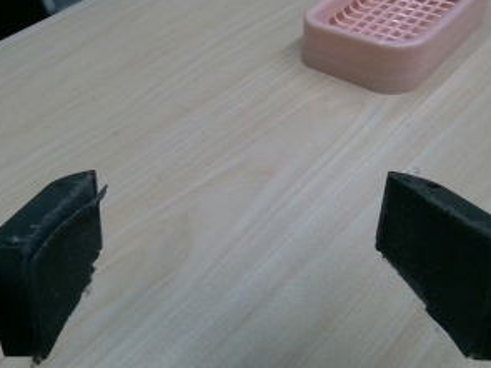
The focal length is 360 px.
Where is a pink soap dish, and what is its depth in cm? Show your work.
Position in the image: (388, 27)
Endpoints: (303, 30), (471, 30)
Span in pixels = 471 - 303 = 168 px
Real span ≈ 11.4 cm
Depth = focal length × real span / span in pixels = 360 × 11.4 / 168 = 24.4 cm
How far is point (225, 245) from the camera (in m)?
0.184
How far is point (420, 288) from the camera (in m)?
0.085
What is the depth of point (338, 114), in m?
0.229
